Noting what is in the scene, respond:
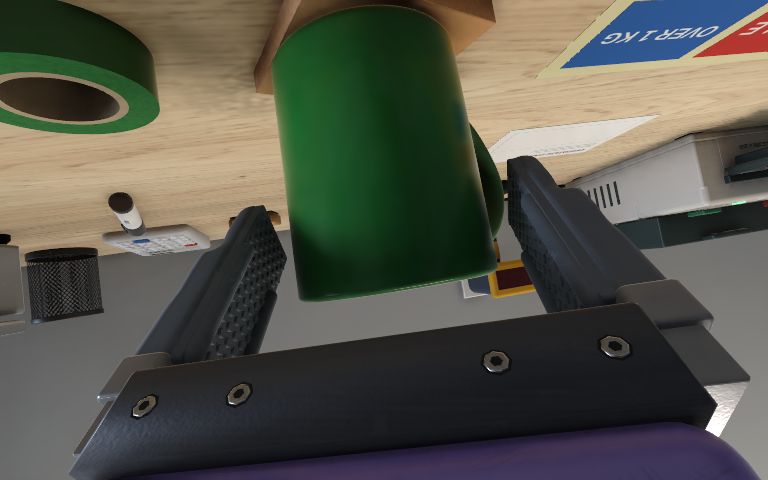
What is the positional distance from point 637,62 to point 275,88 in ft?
0.71

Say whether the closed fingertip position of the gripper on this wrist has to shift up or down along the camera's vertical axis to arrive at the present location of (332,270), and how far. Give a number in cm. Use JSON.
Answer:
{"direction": "down", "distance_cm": 2.1}

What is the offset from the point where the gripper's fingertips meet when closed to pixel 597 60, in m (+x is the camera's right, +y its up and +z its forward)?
(0.121, 0.092, 0.062)

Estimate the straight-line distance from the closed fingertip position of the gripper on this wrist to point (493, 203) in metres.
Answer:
0.07

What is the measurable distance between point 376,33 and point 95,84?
0.327 ft

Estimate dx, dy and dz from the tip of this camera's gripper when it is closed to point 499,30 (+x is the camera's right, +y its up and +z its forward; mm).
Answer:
(51, 84, 18)

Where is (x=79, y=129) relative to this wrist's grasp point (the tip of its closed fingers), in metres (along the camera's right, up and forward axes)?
(-0.132, 0.036, 0.008)

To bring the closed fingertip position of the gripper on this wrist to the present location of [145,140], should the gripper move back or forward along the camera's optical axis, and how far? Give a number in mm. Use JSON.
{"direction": "forward", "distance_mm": 73}

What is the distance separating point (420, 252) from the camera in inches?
4.55

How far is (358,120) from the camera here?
11.9 cm

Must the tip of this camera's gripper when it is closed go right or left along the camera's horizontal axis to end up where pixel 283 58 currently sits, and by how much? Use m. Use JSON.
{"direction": "left", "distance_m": 0.037}

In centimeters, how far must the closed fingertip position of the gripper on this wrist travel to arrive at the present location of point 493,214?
6.5

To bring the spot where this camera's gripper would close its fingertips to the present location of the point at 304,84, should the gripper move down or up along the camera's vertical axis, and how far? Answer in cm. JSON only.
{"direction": "up", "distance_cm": 4.1}

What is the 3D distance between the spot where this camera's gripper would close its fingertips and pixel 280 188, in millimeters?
265

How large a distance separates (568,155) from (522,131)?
0.16 m

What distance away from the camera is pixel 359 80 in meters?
0.12

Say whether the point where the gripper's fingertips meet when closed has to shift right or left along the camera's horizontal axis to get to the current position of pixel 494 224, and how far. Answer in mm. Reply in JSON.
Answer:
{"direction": "right", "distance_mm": 53}

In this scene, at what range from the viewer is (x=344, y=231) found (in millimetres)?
119

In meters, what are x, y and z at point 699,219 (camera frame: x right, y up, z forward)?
(0.414, 0.027, 0.495)

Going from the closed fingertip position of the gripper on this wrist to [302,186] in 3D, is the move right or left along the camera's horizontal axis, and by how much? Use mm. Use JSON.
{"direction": "left", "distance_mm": 29}
